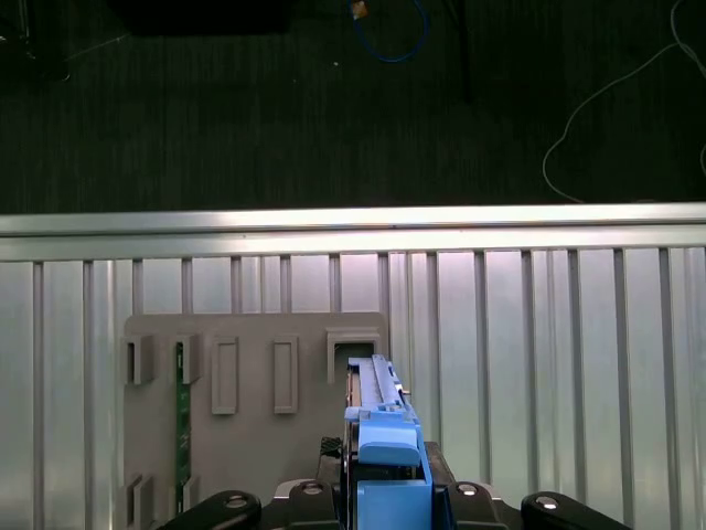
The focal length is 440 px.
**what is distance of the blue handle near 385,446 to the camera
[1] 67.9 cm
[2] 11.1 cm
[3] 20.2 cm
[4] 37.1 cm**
2

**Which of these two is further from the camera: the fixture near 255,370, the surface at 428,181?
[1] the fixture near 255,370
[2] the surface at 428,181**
2

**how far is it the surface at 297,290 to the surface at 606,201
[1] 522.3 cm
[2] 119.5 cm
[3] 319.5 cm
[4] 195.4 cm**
2

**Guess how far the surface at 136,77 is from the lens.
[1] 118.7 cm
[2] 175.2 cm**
1

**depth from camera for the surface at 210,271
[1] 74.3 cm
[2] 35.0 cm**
2

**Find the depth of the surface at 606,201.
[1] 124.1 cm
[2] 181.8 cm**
1

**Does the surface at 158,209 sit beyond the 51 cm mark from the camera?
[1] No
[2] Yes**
2

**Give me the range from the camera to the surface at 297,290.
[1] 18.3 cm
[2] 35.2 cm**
2

